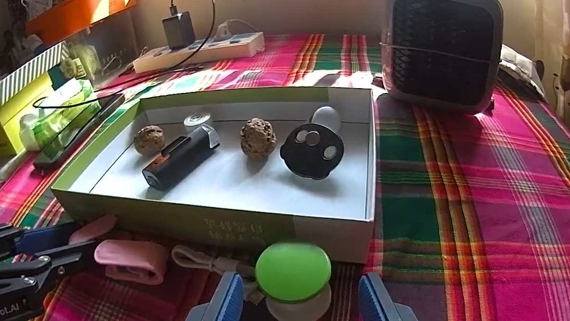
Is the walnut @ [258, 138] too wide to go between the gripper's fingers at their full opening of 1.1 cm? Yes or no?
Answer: yes
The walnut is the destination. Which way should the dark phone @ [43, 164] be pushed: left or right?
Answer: right
